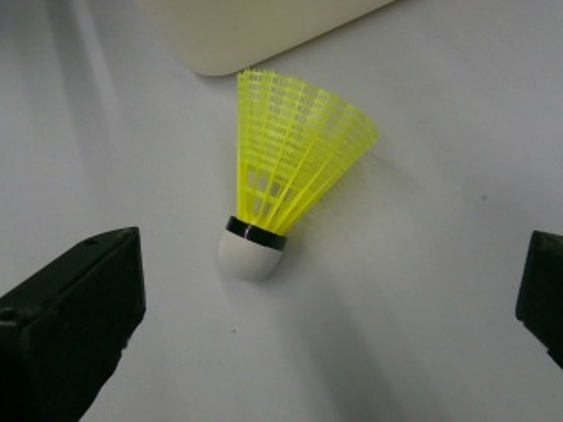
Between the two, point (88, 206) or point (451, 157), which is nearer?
point (451, 157)

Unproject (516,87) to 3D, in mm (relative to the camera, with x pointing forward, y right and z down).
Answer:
(188, 119, -63)

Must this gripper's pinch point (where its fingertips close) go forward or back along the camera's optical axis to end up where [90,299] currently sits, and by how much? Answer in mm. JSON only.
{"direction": "back", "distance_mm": 52}

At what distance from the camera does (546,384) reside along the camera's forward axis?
0.138 metres

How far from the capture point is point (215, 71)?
0.211m

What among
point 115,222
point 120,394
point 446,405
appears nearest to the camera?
point 446,405

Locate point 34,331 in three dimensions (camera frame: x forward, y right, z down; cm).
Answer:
(5.0, -3.2, 1.6)

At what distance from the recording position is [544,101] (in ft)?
0.599

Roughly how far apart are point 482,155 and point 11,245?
24.4cm

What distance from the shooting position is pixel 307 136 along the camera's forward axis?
143 mm

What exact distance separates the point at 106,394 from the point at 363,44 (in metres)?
0.219

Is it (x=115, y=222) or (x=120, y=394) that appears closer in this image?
(x=120, y=394)

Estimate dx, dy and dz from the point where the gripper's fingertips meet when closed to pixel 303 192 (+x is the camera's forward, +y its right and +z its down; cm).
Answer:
(4.0, -0.3, -1.4)

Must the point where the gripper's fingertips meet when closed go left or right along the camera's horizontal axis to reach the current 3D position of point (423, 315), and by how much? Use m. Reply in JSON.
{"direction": "right", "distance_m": 0.046}

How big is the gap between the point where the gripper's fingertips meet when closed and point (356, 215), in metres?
0.069

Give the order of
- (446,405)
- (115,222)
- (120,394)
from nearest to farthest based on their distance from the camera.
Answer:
(446,405) < (120,394) < (115,222)

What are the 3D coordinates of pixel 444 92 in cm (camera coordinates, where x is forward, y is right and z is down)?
(19.4, 8.4, -6.1)

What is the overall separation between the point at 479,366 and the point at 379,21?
187mm

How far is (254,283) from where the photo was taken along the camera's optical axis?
0.571 feet

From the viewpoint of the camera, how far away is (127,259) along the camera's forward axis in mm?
71

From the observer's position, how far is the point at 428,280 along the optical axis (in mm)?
160

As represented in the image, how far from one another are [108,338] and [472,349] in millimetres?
137

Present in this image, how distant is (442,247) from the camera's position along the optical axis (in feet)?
0.539

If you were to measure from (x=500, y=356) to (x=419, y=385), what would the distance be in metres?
0.033

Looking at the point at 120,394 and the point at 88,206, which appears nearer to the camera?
the point at 120,394

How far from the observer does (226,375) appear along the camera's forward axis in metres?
0.161

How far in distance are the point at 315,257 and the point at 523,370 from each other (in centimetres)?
9.1
